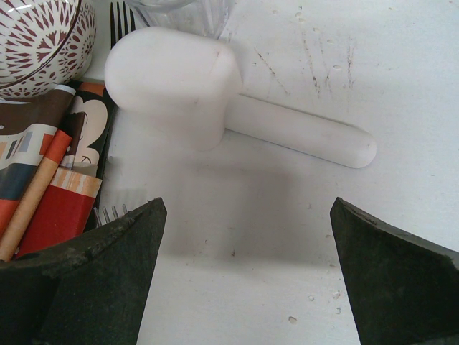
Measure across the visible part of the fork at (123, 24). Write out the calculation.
True size ≈ 2.1 cm
Opposite edges: (110, 24), (135, 24)
Size in pixels = 135 - 110 = 25 px
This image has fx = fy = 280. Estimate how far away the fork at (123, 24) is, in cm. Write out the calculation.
Distance = focal length * true size / size in pixels = 280 * 2.1 / 25 = 23.5 cm
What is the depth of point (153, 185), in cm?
20.0
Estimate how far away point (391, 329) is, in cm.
8.6
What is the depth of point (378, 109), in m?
0.193
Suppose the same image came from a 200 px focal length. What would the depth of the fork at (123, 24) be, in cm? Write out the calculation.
Distance = focal length * true size / size in pixels = 200 * 2.1 / 25 = 16.8 cm
